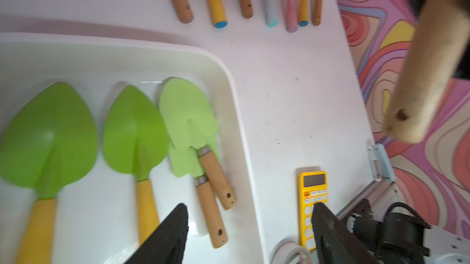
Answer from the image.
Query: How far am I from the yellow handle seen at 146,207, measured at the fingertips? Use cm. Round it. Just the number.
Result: 17
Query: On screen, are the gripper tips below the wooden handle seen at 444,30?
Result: yes
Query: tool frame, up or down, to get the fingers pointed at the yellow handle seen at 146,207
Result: down
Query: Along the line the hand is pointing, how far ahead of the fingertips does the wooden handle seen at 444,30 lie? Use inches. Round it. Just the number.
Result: 2
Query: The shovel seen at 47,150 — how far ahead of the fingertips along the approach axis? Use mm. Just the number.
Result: 83
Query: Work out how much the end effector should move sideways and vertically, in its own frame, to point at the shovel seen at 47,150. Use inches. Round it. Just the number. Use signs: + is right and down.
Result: -8, 1
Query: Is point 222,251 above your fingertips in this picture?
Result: no
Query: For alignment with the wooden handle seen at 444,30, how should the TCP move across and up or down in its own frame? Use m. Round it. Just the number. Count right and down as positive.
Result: 0.11, -0.08
